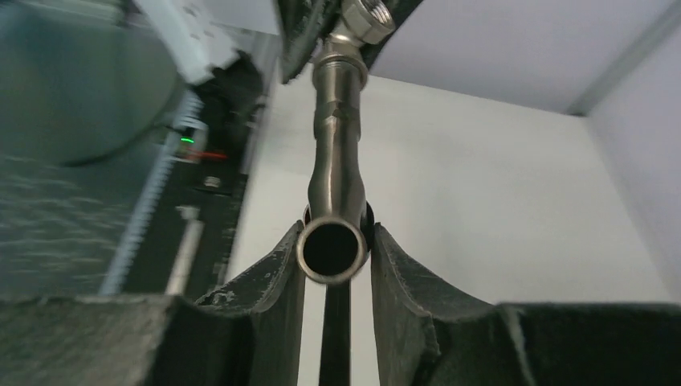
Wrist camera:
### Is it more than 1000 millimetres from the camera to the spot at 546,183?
No

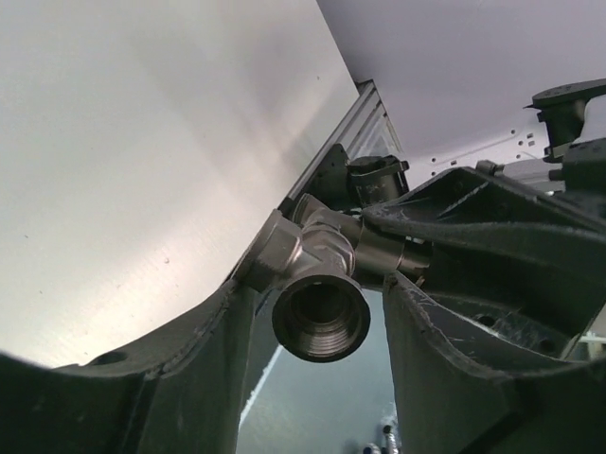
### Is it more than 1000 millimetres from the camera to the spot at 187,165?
No

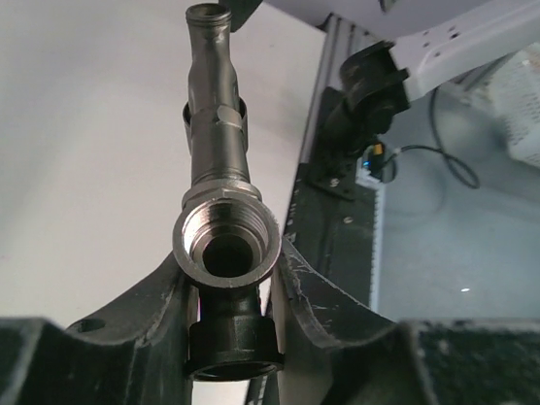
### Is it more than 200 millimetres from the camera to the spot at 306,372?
No

